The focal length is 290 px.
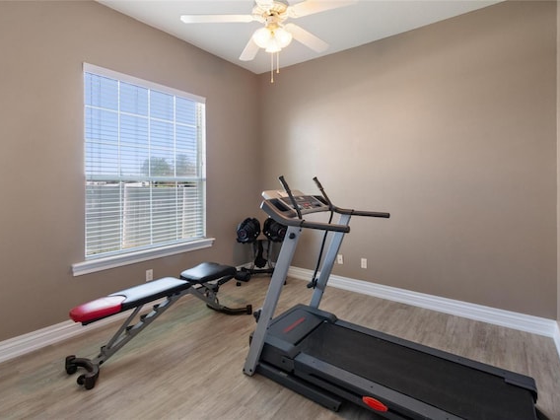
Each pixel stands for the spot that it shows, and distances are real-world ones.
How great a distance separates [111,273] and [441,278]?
134 inches

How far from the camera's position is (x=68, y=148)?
2.60m

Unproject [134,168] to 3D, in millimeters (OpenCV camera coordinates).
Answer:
(-1535, -443, 3110)

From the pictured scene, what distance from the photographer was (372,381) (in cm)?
170

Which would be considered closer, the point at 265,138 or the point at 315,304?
the point at 315,304

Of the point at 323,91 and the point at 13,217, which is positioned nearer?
the point at 13,217

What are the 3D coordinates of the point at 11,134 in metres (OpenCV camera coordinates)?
(-2.08, -0.58, 2.30)

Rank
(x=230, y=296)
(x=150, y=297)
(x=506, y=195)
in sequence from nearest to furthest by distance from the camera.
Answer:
1. (x=150, y=297)
2. (x=506, y=195)
3. (x=230, y=296)

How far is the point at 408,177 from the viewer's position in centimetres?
324

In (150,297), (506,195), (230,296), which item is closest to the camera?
(150,297)

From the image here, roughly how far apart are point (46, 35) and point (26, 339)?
2492mm

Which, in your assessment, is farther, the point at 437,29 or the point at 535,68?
the point at 437,29

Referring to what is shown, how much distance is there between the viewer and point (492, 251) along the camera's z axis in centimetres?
278

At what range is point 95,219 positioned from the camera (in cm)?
282

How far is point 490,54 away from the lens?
2.72 m

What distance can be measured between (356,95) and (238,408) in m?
3.43

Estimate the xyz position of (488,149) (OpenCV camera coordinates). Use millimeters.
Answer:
(2030, -589, 2758)

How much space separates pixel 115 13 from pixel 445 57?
3.33m

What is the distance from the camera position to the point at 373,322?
2.84 m

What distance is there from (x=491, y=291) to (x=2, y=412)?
389 cm

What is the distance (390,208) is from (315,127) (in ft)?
4.99

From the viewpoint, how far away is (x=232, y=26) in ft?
10.2

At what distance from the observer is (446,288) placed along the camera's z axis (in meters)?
3.04
